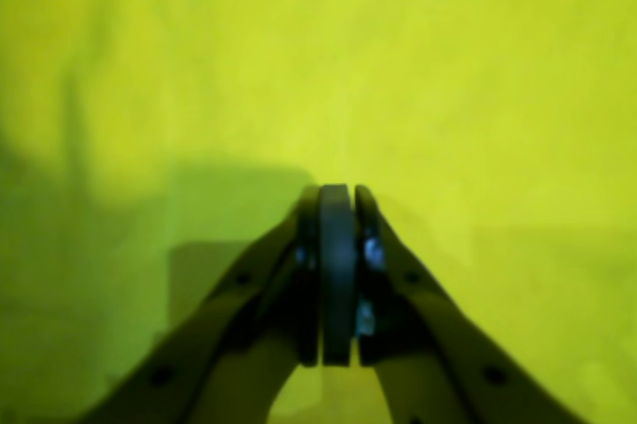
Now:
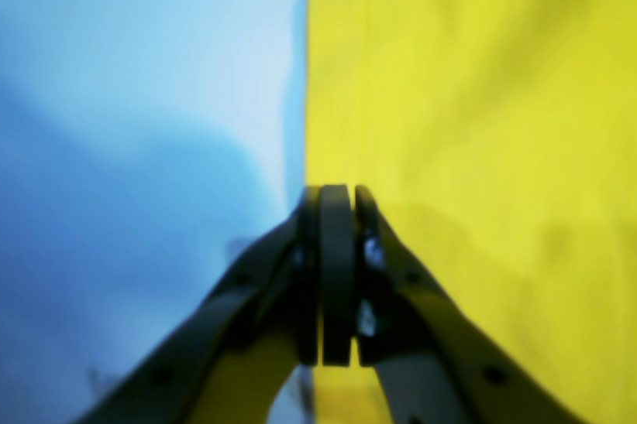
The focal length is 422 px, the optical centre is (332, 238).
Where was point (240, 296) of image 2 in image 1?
on the gripper
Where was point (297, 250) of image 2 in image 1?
on the gripper
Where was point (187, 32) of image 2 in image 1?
out of view
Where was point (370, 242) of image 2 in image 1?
on the gripper
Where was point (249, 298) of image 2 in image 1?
on the gripper
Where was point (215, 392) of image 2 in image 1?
on the gripper
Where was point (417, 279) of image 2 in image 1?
on the gripper
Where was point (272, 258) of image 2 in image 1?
on the gripper
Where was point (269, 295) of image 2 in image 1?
on the gripper
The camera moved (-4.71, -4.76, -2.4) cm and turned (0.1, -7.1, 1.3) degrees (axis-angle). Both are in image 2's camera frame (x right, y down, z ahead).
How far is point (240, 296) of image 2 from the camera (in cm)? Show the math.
Same point in image 1: it moves with the camera, so can't triangulate
Depth ≈ 8.1 cm
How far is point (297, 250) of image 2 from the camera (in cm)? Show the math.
Same point in image 1: it moves with the camera, so can't triangulate
Depth ≈ 9.6 cm
